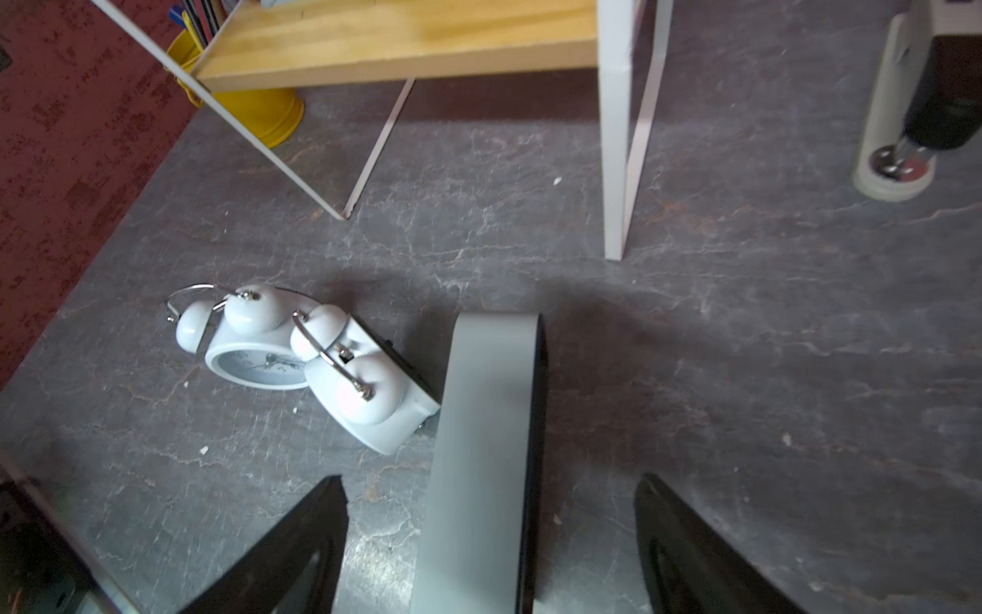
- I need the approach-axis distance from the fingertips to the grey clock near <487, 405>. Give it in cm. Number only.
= 5.4
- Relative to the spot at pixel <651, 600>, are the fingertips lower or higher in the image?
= higher
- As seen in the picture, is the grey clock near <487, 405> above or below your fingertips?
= above
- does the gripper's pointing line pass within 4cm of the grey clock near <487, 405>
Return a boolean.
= true
